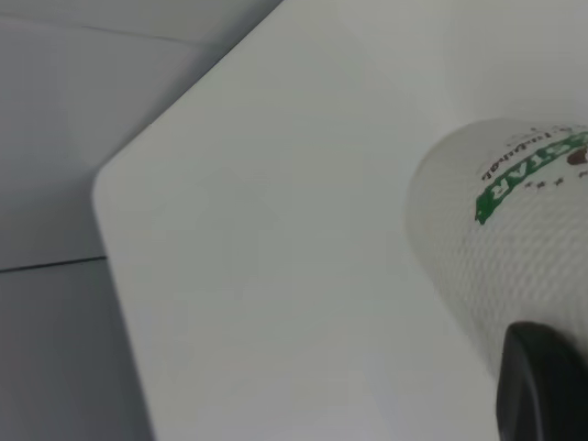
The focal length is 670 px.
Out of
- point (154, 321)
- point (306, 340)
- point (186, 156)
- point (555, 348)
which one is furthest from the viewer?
point (154, 321)

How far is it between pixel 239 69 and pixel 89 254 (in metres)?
0.39

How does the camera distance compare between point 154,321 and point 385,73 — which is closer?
point 385,73

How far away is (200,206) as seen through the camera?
0.52 meters

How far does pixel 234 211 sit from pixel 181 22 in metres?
0.14

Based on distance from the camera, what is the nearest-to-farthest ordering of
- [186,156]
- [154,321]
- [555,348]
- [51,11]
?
[555,348] < [51,11] < [186,156] < [154,321]

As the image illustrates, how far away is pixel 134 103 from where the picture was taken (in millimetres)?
547

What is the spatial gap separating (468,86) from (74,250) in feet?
1.71

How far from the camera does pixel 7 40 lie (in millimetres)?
427

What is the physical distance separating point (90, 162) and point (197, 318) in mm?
176

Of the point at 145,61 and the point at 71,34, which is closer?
the point at 71,34

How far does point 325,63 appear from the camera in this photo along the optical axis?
0.42 m

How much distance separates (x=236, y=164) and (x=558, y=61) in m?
0.23

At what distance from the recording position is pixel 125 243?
1.928 feet

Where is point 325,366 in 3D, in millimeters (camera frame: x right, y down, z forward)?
(22, 99, 456)

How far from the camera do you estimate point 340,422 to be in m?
0.45

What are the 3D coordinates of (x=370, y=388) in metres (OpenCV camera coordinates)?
(0.050, 0.109, 0.434)

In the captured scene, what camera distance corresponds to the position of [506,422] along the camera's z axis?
12.5 centimetres

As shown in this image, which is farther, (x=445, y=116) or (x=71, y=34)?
(x=71, y=34)

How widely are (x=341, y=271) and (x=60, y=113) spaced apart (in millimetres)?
251

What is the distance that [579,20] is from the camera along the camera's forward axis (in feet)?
1.06

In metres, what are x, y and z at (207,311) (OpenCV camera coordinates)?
(-0.068, 0.072, 0.530)

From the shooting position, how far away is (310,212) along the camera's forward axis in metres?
0.45
